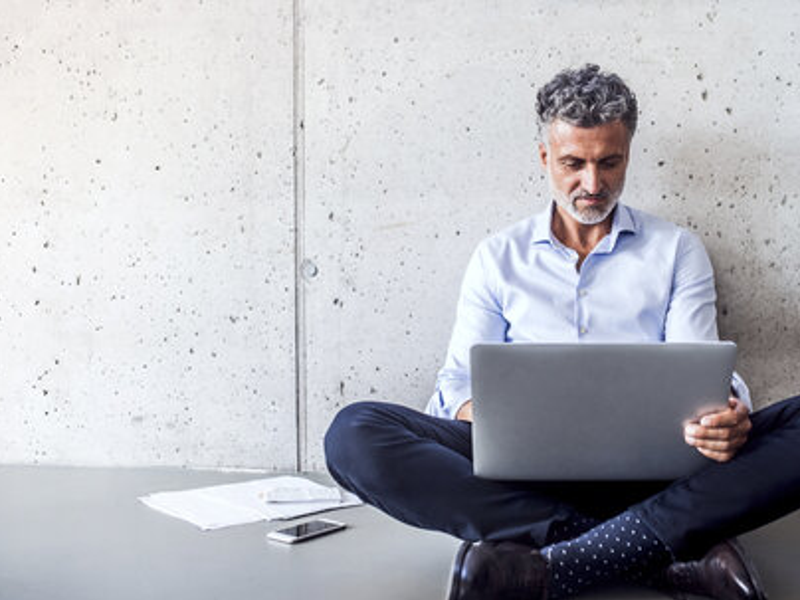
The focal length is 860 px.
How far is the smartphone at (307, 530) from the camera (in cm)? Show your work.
Edges: (271, 540), (341, 521)
True span across the view ≈ 18.1 cm
Span in the image = √((341 - 271)² + (540 - 521)²) = 73 px
Distance from the camera = focal length · true span / span in the image = 860 · 18.1 / 73 = 213.2 cm
